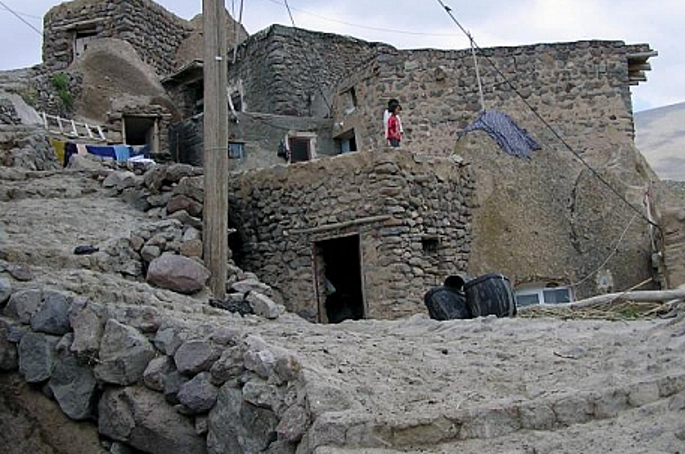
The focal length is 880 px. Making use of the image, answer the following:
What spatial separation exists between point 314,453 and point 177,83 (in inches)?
685

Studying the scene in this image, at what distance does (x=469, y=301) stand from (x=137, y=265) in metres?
3.09

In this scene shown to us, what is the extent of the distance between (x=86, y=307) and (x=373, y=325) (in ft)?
7.43

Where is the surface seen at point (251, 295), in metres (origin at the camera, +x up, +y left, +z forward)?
(-0.63, 0.83, 7.99)

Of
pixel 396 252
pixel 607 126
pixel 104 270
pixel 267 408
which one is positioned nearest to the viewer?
pixel 267 408

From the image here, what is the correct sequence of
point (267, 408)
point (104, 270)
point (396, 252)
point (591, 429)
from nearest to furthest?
point (591, 429)
point (267, 408)
point (104, 270)
point (396, 252)

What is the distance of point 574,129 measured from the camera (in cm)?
1462

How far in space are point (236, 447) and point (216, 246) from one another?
3.79m

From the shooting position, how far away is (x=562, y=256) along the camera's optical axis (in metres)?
11.7

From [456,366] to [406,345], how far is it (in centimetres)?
64

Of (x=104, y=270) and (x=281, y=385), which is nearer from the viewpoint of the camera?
(x=281, y=385)

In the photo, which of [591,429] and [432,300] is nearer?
[591,429]

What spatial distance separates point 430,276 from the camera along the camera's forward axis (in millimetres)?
10425

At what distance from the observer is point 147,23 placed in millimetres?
22126

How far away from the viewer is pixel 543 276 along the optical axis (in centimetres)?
1142

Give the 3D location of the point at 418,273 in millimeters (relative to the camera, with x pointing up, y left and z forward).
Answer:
(-545, -897, 10307)

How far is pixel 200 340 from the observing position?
5.43 m

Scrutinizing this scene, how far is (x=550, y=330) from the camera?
599 cm

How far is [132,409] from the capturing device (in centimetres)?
550

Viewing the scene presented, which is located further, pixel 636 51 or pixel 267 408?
pixel 636 51

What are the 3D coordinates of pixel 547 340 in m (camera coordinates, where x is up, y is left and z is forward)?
(-0.73, -1.32, 5.66)

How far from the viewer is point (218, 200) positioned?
887 cm

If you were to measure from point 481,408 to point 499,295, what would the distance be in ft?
11.7
